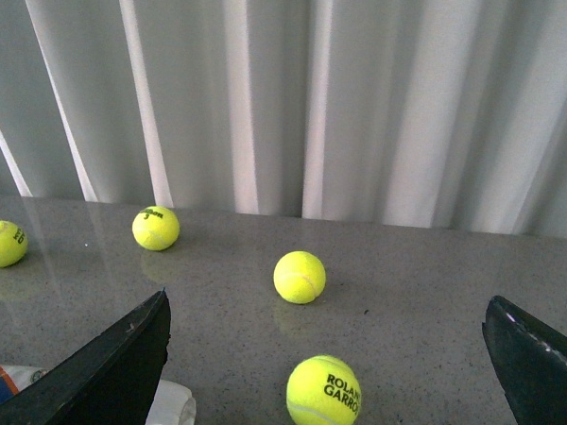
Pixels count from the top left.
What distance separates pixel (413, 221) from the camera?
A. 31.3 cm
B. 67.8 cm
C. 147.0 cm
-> B. 67.8 cm
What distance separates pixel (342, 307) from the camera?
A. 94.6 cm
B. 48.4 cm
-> B. 48.4 cm
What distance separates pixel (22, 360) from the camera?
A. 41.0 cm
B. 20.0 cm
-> A. 41.0 cm
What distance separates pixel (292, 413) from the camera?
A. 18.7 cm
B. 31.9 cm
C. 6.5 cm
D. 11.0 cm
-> B. 31.9 cm
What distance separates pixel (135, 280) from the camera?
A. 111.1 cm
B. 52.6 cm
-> B. 52.6 cm
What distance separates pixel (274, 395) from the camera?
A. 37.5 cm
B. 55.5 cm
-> A. 37.5 cm
